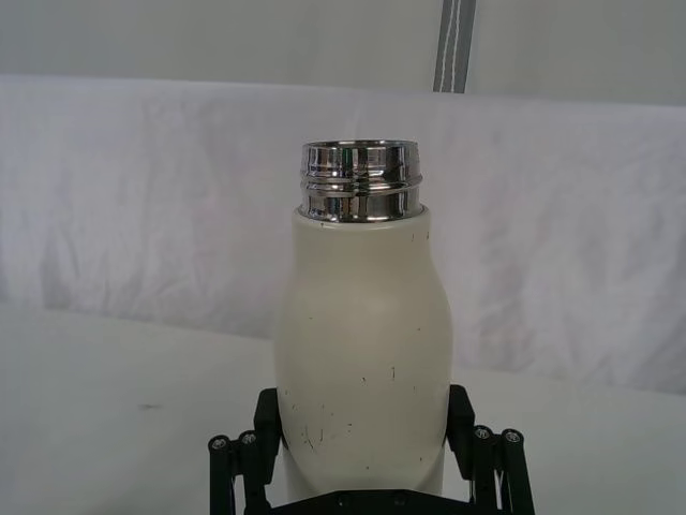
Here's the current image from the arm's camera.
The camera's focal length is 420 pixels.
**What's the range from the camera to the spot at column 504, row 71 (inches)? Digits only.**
26.6

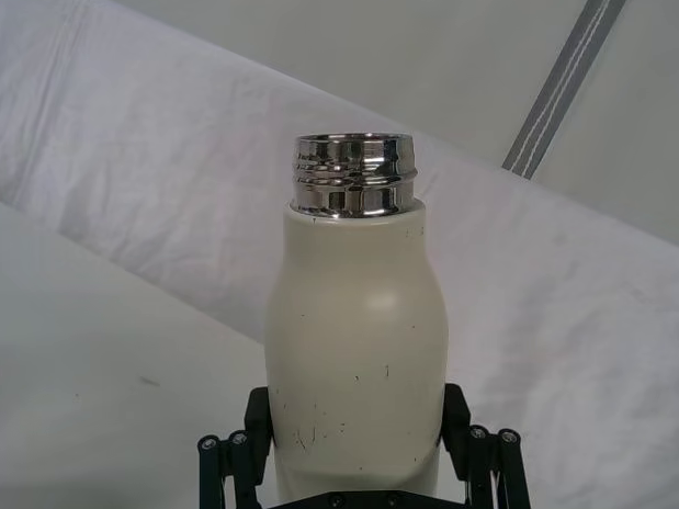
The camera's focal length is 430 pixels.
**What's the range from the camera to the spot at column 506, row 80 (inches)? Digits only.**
27.9

